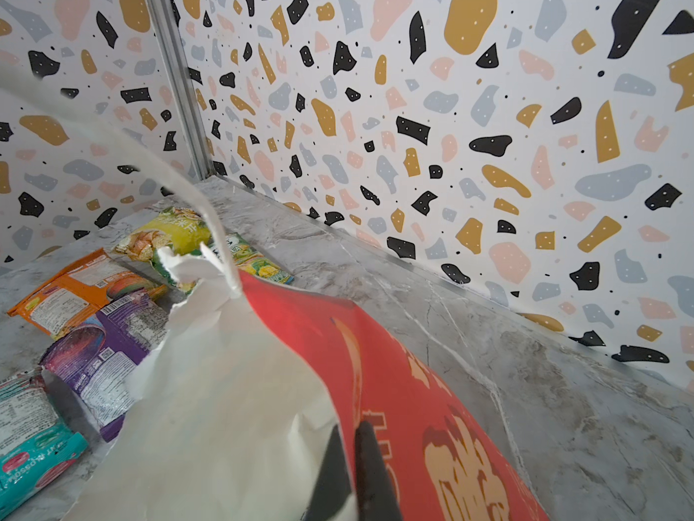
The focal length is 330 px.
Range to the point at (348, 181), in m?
0.578 metres

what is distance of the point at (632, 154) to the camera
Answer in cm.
33.2 centimetres

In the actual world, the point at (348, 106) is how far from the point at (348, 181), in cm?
11.7 centimetres

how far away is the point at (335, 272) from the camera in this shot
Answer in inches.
21.2 inches

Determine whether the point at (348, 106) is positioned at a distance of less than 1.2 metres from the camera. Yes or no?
Yes

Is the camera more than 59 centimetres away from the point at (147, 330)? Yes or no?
No

